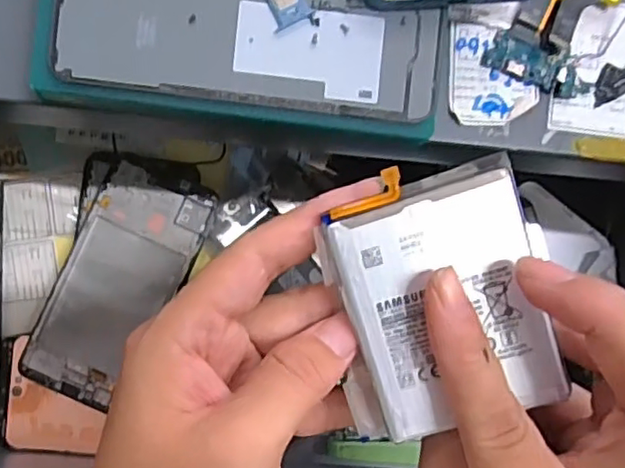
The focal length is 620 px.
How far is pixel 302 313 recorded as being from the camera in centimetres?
22.8

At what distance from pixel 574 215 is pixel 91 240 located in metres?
0.325

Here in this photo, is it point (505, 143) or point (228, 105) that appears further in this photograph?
point (505, 143)

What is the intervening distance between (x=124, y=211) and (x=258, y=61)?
16.4 cm

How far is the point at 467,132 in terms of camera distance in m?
0.293

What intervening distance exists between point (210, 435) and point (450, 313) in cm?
8.5

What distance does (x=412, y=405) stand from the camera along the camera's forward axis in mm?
217

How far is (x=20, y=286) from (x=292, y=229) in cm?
24.9

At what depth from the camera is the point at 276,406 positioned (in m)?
0.188

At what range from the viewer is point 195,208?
1.281ft

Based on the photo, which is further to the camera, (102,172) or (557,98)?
(102,172)

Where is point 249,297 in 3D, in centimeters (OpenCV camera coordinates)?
(-2.2, 2.2, 21.3)

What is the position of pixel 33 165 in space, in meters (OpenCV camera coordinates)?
(-0.181, -0.045, 0.387)

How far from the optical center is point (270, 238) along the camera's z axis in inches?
8.58

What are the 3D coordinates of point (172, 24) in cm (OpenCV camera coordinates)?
(-5.7, -8.3, 25.3)

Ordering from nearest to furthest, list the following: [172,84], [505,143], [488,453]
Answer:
[488,453] < [172,84] < [505,143]

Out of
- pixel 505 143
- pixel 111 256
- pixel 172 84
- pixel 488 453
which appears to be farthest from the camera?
pixel 111 256

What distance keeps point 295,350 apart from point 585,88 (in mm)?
190

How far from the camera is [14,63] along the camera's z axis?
258 mm

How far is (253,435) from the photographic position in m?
0.180

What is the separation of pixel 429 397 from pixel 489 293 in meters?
0.041

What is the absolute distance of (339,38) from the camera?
26.6 cm

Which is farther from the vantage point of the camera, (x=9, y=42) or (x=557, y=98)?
(x=557, y=98)
